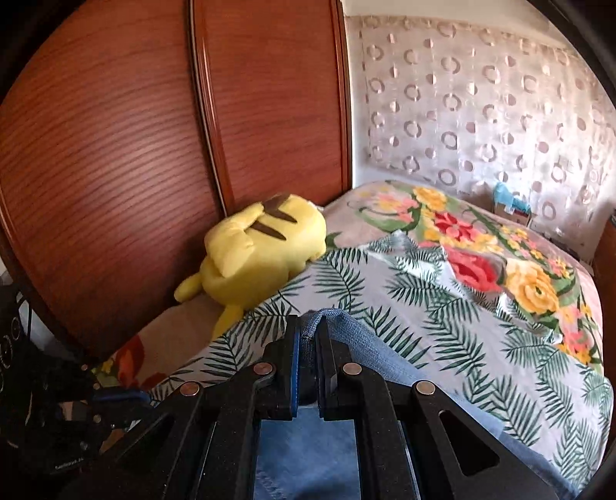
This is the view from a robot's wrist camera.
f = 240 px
> Can you tell how far point (x=445, y=349) is from the camera in cm? Digits only.
25.0
> Guess how far point (x=499, y=303) is from the lens. In cm, please. Digits only.
52.8
> Measure point (x=445, y=349) to point (x=180, y=187), straight line. In cm, please. Digits only.
69.6
> Camera-wise, point (x=288, y=185) or point (x=180, y=187), which is closer?
point (x=180, y=187)
> Estimate the camera's range to point (x=442, y=112). In cm, please. Digits only.
126.2
